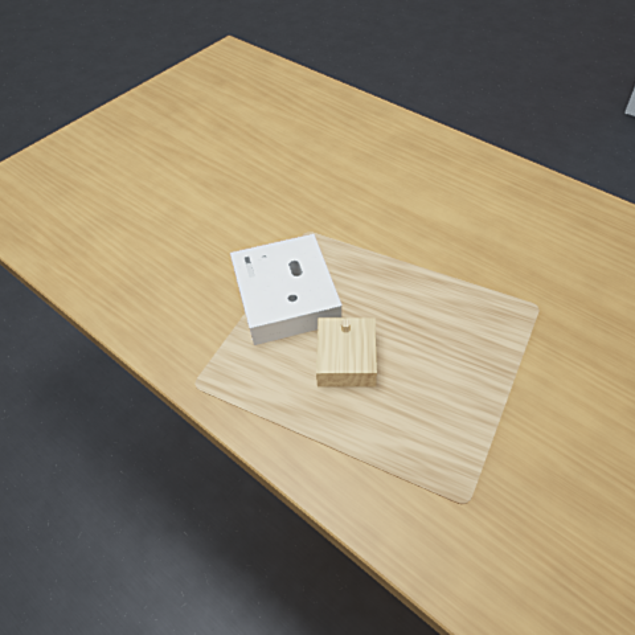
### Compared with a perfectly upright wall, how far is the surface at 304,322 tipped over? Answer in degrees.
1

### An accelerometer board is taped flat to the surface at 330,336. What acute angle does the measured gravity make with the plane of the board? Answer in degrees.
90

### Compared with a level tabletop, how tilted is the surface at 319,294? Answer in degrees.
0

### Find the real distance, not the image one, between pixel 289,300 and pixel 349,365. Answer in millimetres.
119

